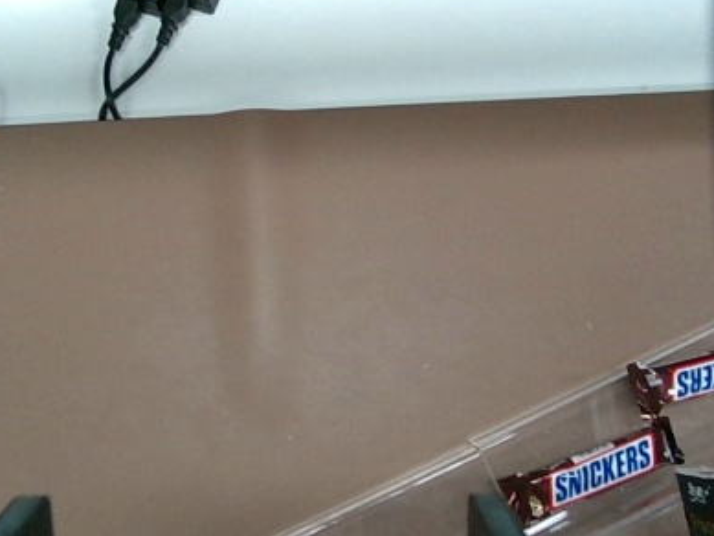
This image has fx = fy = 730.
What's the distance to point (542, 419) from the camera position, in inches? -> 22.9 inches.
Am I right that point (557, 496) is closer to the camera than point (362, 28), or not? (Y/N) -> Y.
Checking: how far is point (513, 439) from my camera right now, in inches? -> 22.7 inches.
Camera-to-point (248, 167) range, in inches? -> 24.9 inches.
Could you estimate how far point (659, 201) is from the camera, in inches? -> 25.2 inches.
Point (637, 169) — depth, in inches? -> 25.6 inches.
